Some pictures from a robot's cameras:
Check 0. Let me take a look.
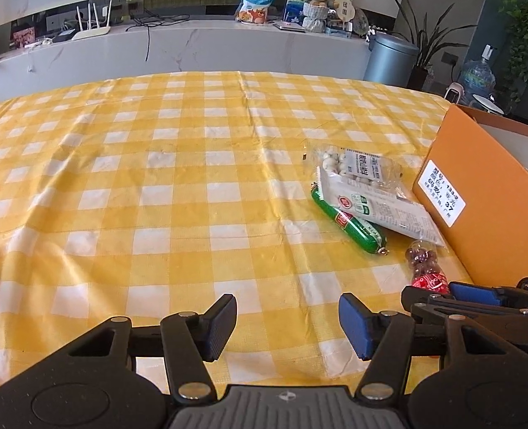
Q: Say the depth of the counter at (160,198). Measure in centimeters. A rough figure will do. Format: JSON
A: {"answer_cm": 27}
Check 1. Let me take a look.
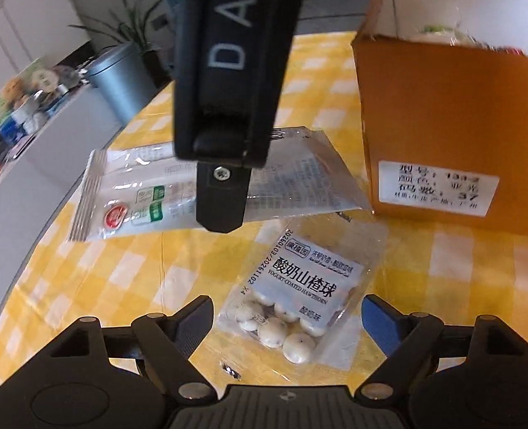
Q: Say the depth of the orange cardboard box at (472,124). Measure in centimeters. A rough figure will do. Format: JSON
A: {"answer_cm": 10}
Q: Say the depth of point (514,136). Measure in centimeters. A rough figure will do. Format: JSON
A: {"answer_cm": 10}
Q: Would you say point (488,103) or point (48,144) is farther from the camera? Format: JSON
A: {"answer": "point (48,144)"}
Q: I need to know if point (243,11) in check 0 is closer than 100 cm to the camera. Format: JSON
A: {"answer": false}
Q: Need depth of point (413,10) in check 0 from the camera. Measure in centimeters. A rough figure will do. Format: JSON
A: {"answer_cm": 154}
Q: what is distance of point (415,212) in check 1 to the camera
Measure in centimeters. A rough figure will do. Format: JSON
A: {"answer_cm": 15}
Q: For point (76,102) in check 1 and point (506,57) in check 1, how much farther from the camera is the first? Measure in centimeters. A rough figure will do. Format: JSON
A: {"answer_cm": 110}
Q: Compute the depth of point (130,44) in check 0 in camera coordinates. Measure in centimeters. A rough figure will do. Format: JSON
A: {"answer_cm": 122}
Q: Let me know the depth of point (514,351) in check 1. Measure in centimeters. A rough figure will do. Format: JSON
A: {"answer_cm": 6}
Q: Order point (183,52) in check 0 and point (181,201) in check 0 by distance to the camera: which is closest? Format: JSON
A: {"answer": "point (181,201) in check 0"}
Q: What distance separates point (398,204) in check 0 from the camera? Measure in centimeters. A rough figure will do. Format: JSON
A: {"answer_cm": 27}
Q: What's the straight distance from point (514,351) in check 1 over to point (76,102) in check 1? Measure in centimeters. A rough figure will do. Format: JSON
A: {"answer_cm": 156}
